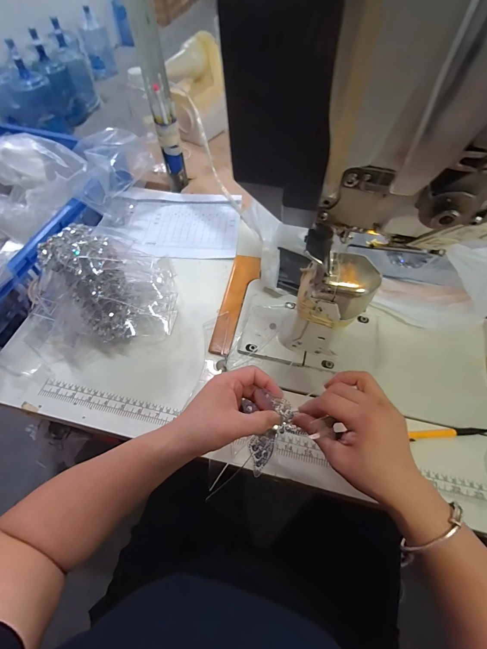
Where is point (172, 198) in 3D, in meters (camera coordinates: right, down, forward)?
(-0.157, -0.278, 0.664)

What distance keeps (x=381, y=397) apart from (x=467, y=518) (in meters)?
0.207

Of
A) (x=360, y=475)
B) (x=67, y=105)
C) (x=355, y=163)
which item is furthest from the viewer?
(x=67, y=105)

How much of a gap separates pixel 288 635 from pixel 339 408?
19.0 centimetres

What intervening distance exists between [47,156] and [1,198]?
0.439 feet

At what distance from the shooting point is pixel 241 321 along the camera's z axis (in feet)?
1.573

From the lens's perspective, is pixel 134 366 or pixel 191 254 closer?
pixel 134 366

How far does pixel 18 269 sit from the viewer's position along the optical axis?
0.505 m

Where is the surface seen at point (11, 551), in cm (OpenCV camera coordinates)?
(-20.3, 20.0, 26.4)

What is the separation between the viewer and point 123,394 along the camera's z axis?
1.411ft

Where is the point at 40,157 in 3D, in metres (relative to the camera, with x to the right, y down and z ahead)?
(-0.435, -0.359, 0.646)

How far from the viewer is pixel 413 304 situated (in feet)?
1.529

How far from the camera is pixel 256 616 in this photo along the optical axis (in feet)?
0.860

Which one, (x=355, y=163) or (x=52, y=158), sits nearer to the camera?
(x=355, y=163)

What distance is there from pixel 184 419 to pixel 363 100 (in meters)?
0.283

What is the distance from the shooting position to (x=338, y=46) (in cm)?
12.1

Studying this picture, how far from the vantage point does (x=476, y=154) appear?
0.463 ft

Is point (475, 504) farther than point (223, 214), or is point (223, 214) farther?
point (223, 214)

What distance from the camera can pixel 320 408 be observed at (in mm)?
285

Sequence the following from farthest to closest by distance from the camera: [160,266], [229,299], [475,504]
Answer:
[160,266]
[229,299]
[475,504]

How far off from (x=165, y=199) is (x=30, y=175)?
28.7 centimetres

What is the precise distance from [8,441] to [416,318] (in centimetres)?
136.6

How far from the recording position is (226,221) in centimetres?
63.6
